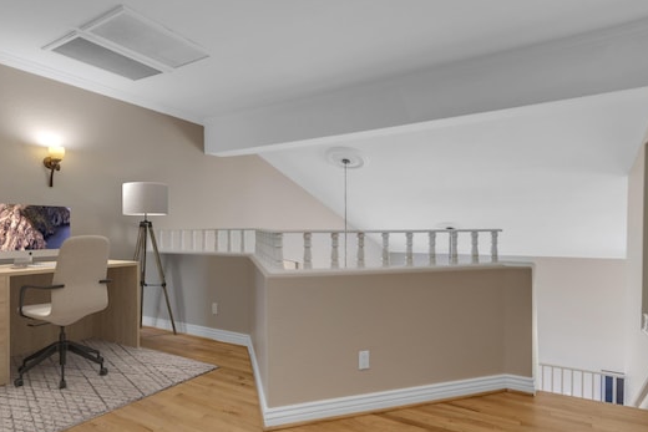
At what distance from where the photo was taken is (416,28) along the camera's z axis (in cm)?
270

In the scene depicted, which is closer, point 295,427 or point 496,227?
point 295,427

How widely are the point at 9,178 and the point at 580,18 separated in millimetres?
4448

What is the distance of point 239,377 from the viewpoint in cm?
289

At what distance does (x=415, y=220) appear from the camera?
6048 mm

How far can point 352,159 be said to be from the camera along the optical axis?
5058 mm

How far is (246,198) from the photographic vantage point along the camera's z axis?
5455 mm

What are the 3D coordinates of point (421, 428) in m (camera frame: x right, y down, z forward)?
(0.55, 1.20, 2.12)

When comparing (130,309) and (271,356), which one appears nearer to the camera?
(271,356)

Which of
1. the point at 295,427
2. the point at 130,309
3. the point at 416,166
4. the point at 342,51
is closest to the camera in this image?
the point at 295,427

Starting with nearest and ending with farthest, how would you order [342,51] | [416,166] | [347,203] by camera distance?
1. [342,51]
2. [416,166]
3. [347,203]

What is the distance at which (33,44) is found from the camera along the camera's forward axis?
10.1 feet

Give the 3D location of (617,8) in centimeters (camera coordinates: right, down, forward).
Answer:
(183, -130, 241)

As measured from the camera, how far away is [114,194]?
4.06 m

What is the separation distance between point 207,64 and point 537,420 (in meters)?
3.51

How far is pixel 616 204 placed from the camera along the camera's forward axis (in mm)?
4450

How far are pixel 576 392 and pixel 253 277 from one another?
547 cm

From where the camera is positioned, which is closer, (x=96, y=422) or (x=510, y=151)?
(x=96, y=422)

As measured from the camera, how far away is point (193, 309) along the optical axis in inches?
161

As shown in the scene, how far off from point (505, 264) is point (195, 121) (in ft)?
12.6

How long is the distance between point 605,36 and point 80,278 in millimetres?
4046

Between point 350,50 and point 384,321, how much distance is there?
2.04m

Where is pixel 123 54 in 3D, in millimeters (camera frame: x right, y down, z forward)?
(-1537, -1244, 3153)
